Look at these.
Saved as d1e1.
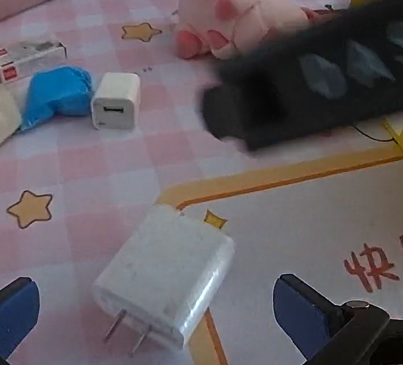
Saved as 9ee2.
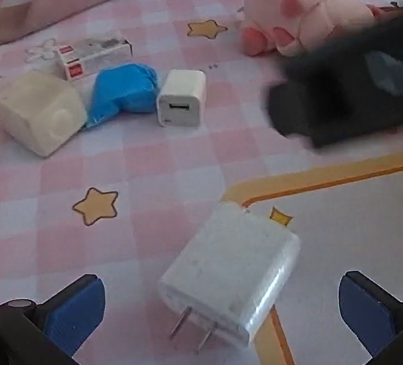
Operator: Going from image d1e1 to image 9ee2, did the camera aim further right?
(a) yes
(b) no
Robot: (b) no
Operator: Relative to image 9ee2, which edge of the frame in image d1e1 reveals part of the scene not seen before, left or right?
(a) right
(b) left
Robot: (a) right
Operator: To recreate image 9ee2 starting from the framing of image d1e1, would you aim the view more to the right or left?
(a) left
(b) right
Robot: (a) left
